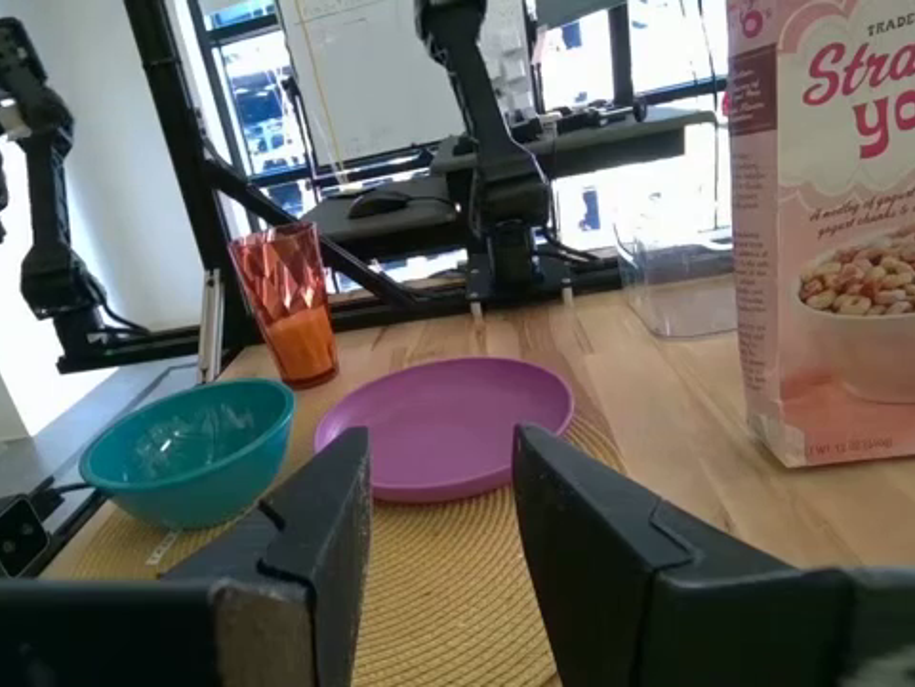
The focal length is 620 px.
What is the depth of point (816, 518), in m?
0.333
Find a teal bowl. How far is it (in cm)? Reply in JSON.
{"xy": [203, 428], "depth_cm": 50.3}
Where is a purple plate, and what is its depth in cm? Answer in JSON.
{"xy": [439, 411], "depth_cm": 51.4}
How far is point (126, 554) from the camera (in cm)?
42.9
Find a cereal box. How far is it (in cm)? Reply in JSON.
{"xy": [854, 69], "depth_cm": 28.2}
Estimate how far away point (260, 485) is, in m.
0.425
